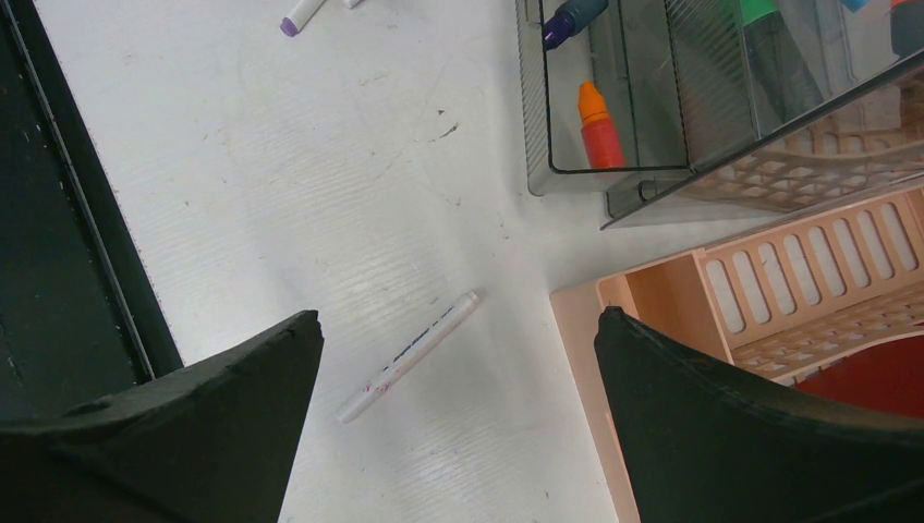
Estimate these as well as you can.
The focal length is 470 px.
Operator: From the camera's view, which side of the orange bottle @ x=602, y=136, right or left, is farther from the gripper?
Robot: right
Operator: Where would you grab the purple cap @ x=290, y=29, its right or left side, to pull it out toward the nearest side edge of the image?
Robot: left
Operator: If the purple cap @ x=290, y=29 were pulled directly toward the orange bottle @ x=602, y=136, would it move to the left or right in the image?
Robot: right
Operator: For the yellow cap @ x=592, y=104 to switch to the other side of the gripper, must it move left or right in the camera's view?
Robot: left
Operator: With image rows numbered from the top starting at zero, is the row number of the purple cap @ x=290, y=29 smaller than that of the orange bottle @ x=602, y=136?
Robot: yes
